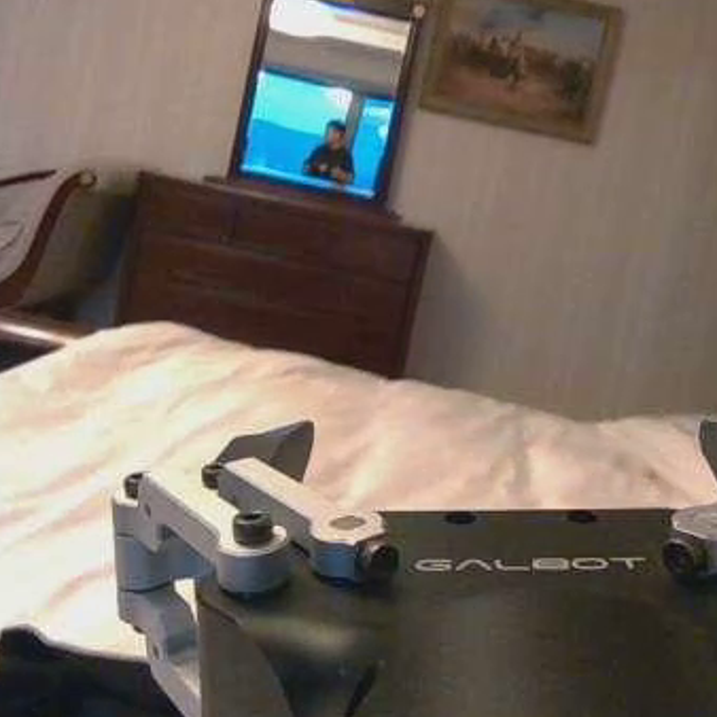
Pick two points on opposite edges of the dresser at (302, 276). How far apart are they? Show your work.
Actual size ≈ 110.5 cm
Opposite edges: (130, 242), (417, 300)
Size in the image = √((417 - 130)² + (300 - 242)²) = 293 px
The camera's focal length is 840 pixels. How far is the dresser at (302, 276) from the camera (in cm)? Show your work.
Distance = focal length × actual size / size in the image = 840 × 110.5 / 293 = 316.8 cm
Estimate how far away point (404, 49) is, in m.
3.59
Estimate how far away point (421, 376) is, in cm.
370.3
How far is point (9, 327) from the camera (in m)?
1.76
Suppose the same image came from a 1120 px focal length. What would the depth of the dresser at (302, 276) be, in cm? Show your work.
Distance = focal length × actual size / size in the image = 1120 × 110.5 / 293 = 422.4 cm
